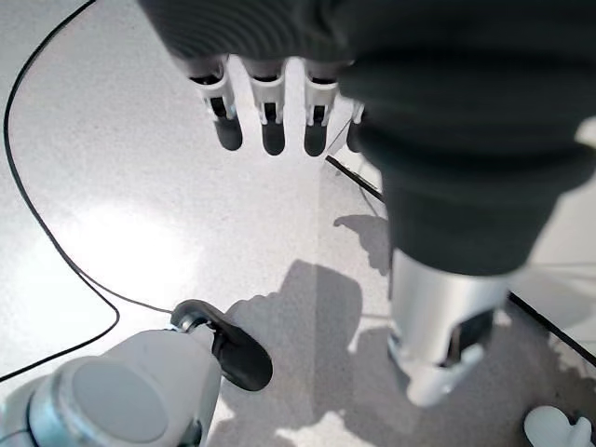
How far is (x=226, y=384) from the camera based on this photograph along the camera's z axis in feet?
1.531

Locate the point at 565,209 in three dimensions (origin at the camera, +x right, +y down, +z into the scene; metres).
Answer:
(0.320, -0.041, 0.335)

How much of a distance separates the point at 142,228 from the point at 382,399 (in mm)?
499

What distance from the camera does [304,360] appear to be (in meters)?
0.481

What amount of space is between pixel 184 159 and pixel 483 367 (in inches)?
26.17

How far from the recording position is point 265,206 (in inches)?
20.67

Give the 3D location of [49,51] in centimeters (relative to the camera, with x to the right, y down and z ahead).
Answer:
(-43.0, -34.2, 50.7)

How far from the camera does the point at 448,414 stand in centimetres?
50.0

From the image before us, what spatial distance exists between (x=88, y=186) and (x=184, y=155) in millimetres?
163

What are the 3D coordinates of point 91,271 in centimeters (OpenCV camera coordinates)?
(-31.6, 4.2, 45.1)

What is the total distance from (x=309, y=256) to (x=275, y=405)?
0.831 ft

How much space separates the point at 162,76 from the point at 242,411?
60.6 centimetres

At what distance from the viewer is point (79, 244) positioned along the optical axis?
0.456 metres

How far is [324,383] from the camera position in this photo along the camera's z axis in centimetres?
47.9

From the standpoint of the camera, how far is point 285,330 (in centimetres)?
48.7

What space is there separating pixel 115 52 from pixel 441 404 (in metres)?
0.865

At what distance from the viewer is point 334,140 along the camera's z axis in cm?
56.1

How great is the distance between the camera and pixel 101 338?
435 millimetres
